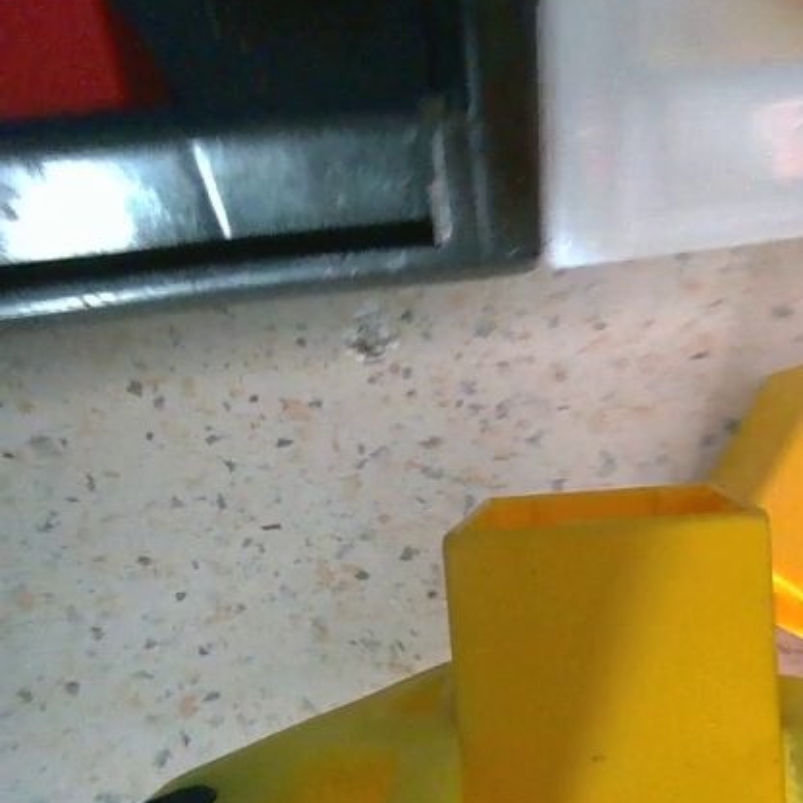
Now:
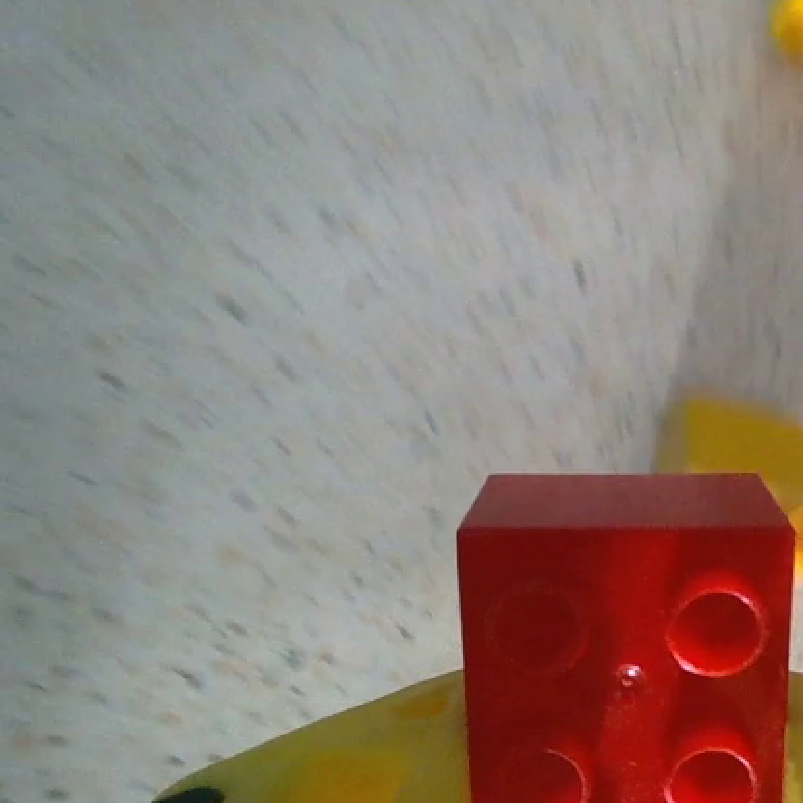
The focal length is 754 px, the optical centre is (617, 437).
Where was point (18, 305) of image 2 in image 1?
out of view
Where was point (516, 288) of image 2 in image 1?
out of view
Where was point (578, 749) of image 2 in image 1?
moved
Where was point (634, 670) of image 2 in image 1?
moved
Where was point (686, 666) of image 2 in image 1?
moved
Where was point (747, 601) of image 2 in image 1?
moved
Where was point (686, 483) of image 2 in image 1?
moved
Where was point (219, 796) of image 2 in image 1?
on the gripper
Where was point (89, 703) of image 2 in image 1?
out of view
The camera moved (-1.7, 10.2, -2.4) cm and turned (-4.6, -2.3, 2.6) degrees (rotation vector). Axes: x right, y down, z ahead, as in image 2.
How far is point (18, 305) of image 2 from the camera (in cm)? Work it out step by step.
In image 1: out of view, so can't triangulate
Depth by eye ~ 14.8 cm
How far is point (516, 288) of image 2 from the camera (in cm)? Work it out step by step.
In image 1: out of view, so can't triangulate
Depth by eye ~ 16.5 cm
